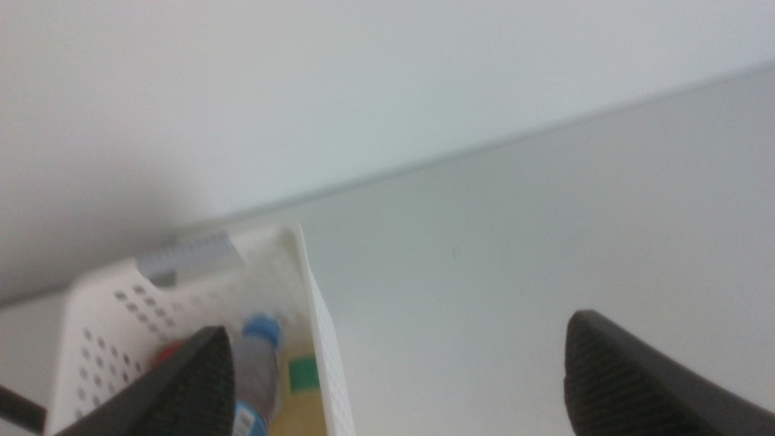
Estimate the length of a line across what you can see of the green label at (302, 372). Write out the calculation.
Physical size ≈ 2.9 cm
Edges: (301, 358), (305, 391)
Apparent size = √((305 − 301)² + (391 − 358)²) = 33 px
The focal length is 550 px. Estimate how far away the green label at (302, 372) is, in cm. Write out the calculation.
Depth = focal length × physical size / apparent size = 550 × 2.9 / 33 = 48.3 cm
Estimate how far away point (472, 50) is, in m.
0.486
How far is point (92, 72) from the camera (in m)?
0.432
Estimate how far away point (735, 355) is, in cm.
42.3
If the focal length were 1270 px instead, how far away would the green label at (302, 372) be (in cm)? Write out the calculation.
Depth = focal length × physical size / apparent size = 1270 × 2.9 / 33 = 111.6 cm
